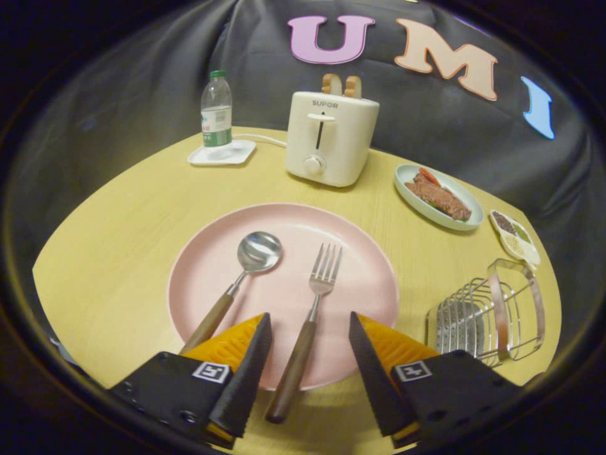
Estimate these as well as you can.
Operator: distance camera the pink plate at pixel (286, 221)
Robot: 25.0 cm
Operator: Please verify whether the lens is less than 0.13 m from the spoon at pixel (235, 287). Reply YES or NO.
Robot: NO
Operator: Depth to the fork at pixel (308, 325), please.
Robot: 14.5 cm
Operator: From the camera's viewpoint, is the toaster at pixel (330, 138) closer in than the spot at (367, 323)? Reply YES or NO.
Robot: NO
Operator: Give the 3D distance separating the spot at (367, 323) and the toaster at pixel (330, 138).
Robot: 26.2 cm
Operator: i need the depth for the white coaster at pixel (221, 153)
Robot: 38.4 cm
